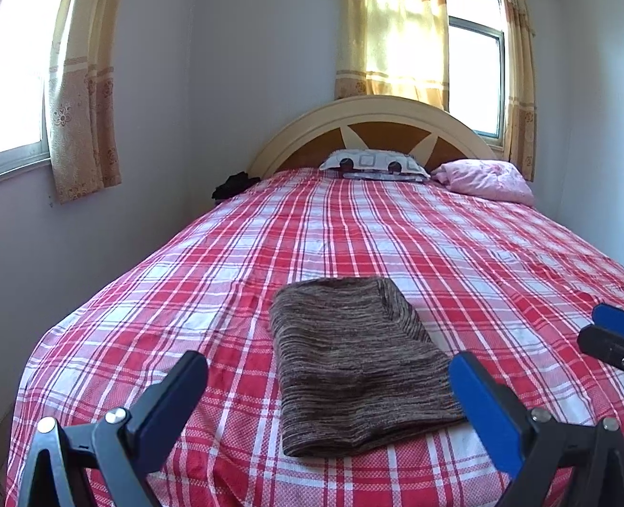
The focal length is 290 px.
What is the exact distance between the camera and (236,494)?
6.74 inches

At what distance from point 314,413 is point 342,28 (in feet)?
6.945

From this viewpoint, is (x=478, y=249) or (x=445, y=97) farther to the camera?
(x=445, y=97)

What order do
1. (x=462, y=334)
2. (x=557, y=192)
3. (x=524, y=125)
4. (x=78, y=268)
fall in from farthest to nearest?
1. (x=557, y=192)
2. (x=524, y=125)
3. (x=78, y=268)
4. (x=462, y=334)

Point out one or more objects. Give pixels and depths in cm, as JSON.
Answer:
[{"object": "headboard", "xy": [374, 126], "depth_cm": 175.6}, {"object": "red plaid bedspread", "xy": [501, 250], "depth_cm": 66.7}]

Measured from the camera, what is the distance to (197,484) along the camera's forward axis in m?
0.174

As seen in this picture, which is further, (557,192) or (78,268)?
(557,192)

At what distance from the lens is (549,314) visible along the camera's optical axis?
0.383 m

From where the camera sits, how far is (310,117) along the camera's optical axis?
179.3 cm

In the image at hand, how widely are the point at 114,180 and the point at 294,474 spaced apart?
1.439 m

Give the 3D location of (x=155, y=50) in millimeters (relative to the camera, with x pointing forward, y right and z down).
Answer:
(1272, -968, -1254)

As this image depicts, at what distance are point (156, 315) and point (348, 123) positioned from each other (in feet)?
5.682

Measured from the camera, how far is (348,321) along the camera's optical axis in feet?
1.145

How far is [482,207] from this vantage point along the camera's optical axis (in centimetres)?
113.9

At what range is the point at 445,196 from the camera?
127.0cm

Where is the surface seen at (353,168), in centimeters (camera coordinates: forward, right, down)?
(155.8, 22.5, -47.2)

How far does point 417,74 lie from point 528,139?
3.058 ft

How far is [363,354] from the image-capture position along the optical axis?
29.5 centimetres
